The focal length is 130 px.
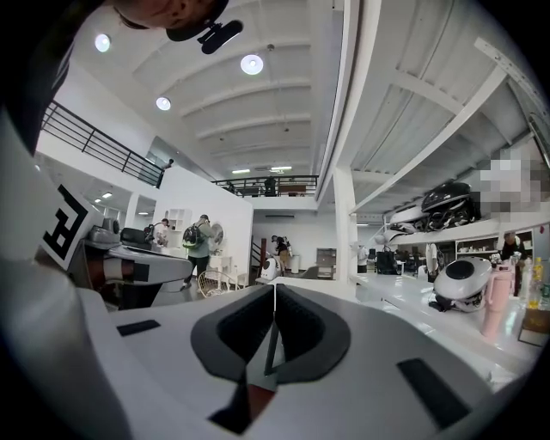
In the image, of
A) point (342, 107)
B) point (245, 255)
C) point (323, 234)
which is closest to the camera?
point (342, 107)

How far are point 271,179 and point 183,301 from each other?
4.683 m

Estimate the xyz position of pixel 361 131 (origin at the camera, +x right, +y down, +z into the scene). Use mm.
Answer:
(956, -996, 1134)

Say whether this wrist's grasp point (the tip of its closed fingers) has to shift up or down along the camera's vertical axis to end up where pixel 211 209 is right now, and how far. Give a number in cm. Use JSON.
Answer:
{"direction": "up", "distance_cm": 34.5}

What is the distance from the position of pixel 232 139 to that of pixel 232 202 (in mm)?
4130

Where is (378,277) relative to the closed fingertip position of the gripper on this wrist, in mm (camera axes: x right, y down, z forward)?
(1186, 604, 1089)

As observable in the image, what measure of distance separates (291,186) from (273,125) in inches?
105.18

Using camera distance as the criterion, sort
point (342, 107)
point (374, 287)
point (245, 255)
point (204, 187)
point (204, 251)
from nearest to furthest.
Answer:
point (374, 287)
point (342, 107)
point (204, 251)
point (245, 255)
point (204, 187)

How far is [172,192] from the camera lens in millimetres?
3571

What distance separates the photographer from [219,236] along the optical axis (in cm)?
299.1

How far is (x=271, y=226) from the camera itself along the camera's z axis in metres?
5.402

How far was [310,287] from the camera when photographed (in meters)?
1.025

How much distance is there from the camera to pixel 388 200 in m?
1.073

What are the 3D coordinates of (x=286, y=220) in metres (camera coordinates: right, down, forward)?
(0.428, 0.007, 5.365)

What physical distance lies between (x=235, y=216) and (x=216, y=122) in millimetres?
4569

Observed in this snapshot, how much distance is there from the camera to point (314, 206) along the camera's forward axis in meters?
4.169

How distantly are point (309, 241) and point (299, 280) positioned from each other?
4.009 meters

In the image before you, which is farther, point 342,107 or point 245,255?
point 245,255

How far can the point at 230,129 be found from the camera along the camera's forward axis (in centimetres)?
476.7

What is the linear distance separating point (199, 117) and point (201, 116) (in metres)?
0.106

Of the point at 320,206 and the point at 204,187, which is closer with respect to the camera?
the point at 204,187

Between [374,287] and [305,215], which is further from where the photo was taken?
[305,215]

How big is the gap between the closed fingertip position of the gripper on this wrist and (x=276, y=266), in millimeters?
2318

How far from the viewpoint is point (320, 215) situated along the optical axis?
5.207 metres

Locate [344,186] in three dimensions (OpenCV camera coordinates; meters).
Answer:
(1.026, -0.518, 1.795)

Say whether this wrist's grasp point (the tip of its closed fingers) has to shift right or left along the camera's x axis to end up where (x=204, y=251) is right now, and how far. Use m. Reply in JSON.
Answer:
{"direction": "left", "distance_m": 1.463}

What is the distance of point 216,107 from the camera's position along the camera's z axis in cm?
375.3
